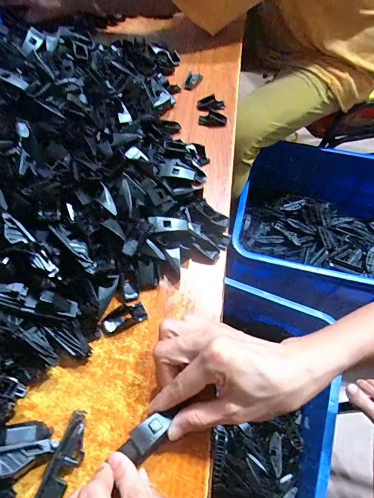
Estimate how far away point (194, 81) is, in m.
0.532
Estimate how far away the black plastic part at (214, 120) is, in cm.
48.0
